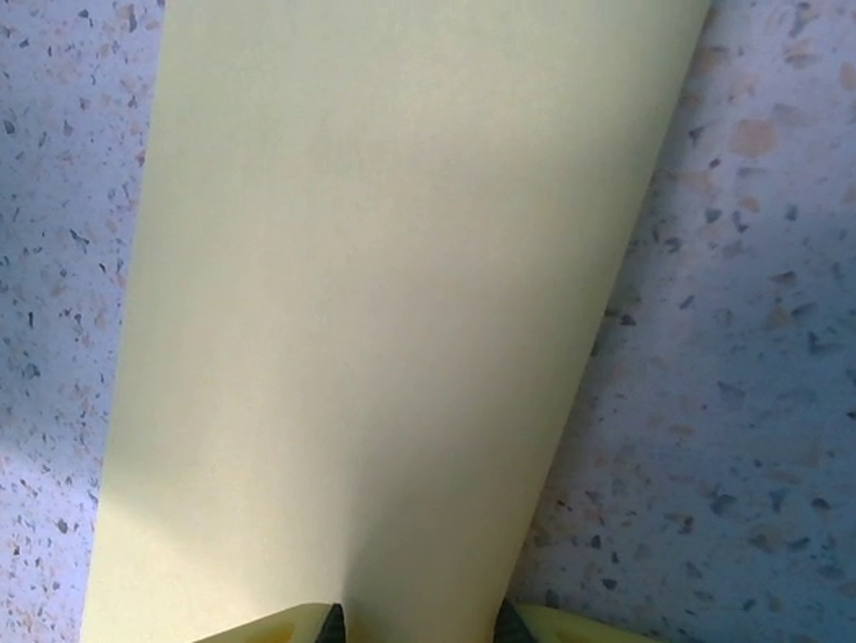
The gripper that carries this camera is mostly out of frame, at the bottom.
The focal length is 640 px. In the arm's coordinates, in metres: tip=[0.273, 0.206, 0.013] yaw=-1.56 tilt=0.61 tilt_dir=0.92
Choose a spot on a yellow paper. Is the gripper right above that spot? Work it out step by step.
Yellow paper: at (395, 188)
Where the gripper would land: (438, 622)
Error right in the picture ≈ -0.006 m
Error up in the picture ≈ 0.064 m
Picture right, in the arm's axes = (cos(yaw), sin(yaw)) = (cos(-1.56), sin(-1.56)) = (0.011, -1.000)
Picture up, in the arm's axes = (-sin(yaw), cos(yaw)) = (1.000, 0.011)
Move = error right * picture right + error up * picture up = -0.006 * (0.011, -1.000) + 0.064 * (1.000, 0.011) = (0.064, 0.007) m
Goal = tip + move = (0.273, 0.206) + (0.064, 0.007) = (0.337, 0.213) m
Length of the move = sqrt(0.064^2 + 0.007^2) = 0.064 m
Lined up (within 0.02 m)? 0.064 >= 0.02, so no
